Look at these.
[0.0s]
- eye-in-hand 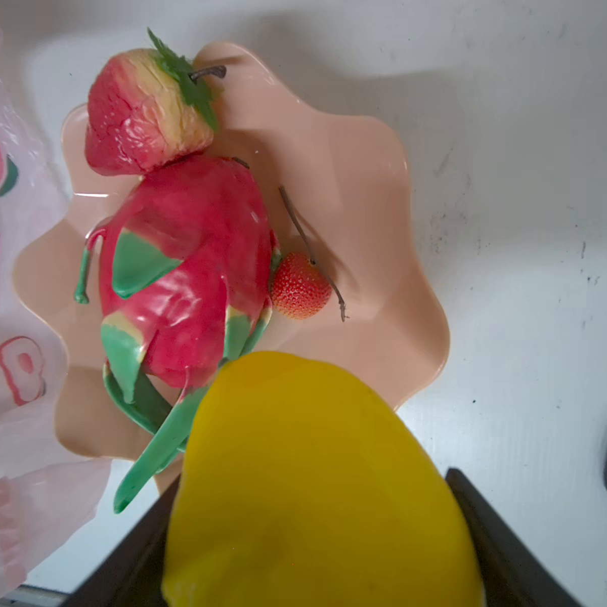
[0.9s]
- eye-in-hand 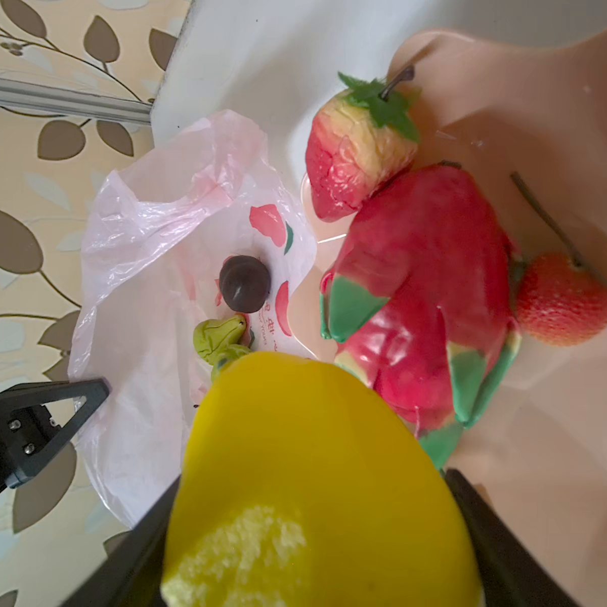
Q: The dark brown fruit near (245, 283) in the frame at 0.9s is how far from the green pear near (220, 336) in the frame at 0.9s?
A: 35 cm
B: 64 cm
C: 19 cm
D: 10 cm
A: D: 10 cm
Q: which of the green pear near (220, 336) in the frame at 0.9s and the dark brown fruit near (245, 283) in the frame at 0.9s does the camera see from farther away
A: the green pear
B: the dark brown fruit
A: A: the green pear
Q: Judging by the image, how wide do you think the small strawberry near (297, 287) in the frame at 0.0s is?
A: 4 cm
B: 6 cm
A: A: 4 cm
